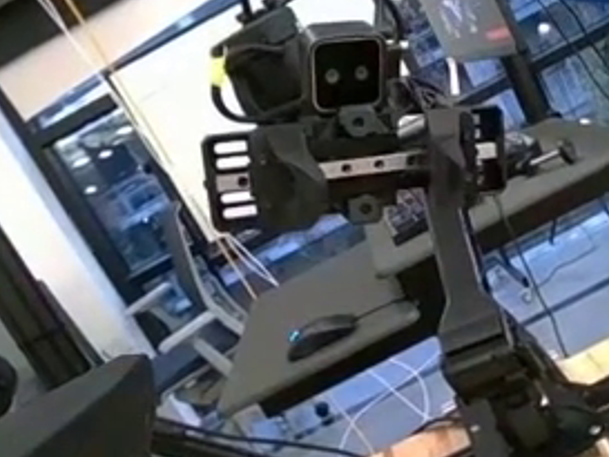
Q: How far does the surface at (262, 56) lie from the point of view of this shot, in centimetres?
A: Close to 48.7 cm.
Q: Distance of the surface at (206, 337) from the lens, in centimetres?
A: I'd say 312.4 cm.
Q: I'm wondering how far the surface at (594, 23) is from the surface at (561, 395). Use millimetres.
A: They're about 3179 mm apart.
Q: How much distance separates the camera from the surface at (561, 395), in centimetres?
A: 66.9 cm from the camera.
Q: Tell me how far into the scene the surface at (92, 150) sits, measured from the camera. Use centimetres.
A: Roughly 383.0 cm from the viewpoint.
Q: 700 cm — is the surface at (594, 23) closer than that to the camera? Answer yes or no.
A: Yes
